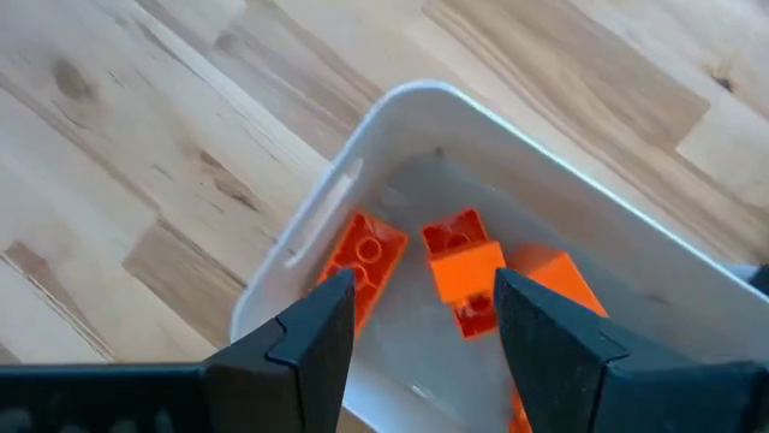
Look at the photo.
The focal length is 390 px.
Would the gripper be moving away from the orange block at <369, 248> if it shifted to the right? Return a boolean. true
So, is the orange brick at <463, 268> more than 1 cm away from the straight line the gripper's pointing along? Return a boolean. true
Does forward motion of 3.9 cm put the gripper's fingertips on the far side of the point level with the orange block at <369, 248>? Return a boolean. false
